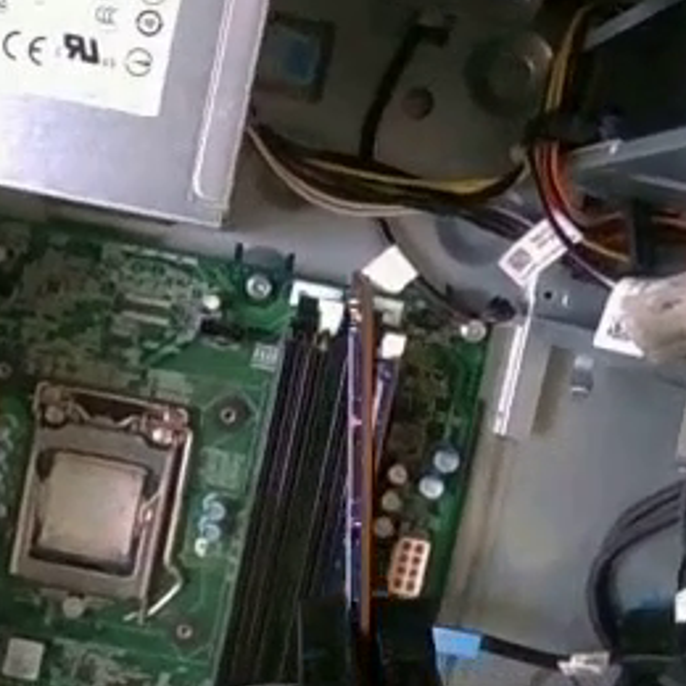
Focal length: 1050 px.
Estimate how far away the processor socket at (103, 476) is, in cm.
34.7
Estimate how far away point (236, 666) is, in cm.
34.8
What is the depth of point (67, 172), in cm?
19.7
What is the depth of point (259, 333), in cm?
34.4
